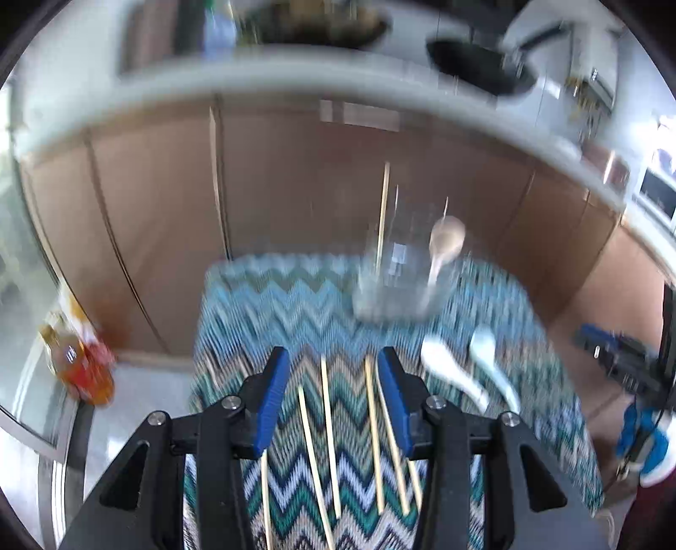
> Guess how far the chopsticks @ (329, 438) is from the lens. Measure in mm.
around 244 millimeters
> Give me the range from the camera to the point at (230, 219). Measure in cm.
around 39.6 centimeters
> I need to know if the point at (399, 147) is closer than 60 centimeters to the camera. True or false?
true
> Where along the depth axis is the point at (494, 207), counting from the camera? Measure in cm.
around 42.3 centimeters
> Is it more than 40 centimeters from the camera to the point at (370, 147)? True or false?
false
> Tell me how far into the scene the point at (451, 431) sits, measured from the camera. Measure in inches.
around 2.4 inches
